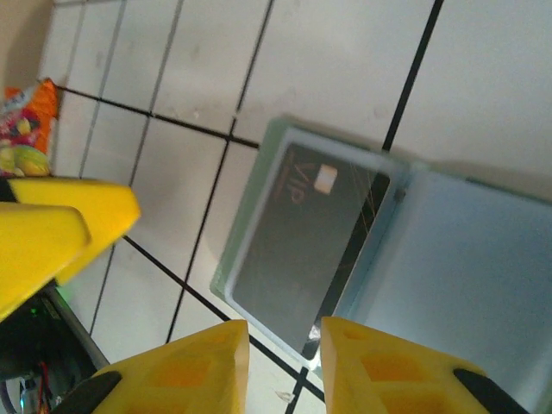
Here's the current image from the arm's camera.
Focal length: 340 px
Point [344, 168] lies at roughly 14.6 centimeters from the camera.
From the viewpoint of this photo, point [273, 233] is 16.4 centimeters away.
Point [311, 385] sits 15.9 centimeters from the camera.
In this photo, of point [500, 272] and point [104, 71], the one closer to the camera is point [500, 272].
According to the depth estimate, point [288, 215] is 16.0 centimeters from the camera.
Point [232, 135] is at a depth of 21.0 centimeters.
